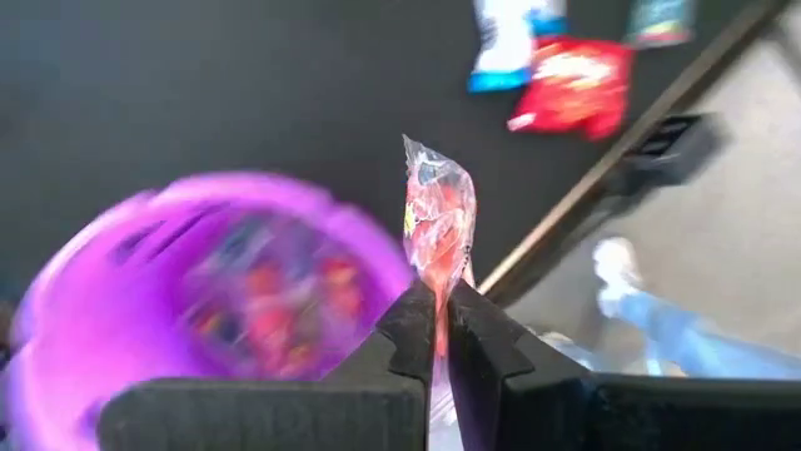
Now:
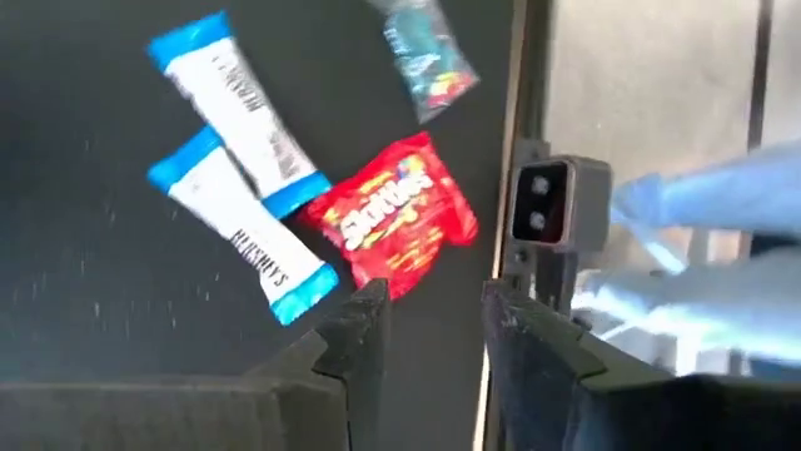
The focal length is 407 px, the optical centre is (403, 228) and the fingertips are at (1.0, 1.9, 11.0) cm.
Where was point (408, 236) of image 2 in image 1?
[576, 95]
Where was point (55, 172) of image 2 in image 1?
out of view
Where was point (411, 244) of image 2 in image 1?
[573, 101]
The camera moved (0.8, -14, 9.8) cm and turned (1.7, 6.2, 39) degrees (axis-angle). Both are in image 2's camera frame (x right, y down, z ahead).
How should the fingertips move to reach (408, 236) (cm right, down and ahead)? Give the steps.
In image 1: (576, 95)
Lens distortion: small
With the camera's turn undone = (576, 95) rotated by (-1.7, -6.2, -39) degrees = (416, 49)
Shift in y = 49 - 236 = -187 px
Pixels from centre = 49 - 228 = -179 px
Depth = (focal length × move down - pixels from centre × move ahead) / shift = (407 × (-14) - (-179) × 9.8) / (-187) = (-5698 - (-1754.2)) / (-187) = -3943.8 / (-187) = 21.1 cm
Right of the camera = (x - centre x) × depth / focal length = (408 - 403) × 21.1 / 407 = 0.3 cm
Down from the camera = (y - centre y) × depth / focal length = (236 - 228) × 21.1 / 407 = 0.4 cm
Offset = (right, down, depth) - fingertips = (0.3, 0.4, 21.1) - (1.0, 1.9, 11.0) = (-0.7, -1.5, 10.1) cm
Is that point where the fingertips would close? no
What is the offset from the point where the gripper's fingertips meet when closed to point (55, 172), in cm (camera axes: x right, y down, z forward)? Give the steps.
In image 1: out of view, so can't triangulate
Depth ≈ 17.3 cm
Right of the camera ≈ -15.0 cm
Down from the camera ≈ -2.4 cm
Offset = (right, down, depth) - fingertips = (-15.0, -2.4, 17.3) - (1.0, 1.9, 11.0) = (-16.0, -4.3, 6.3) cm
Is that point where the fingertips would close? no
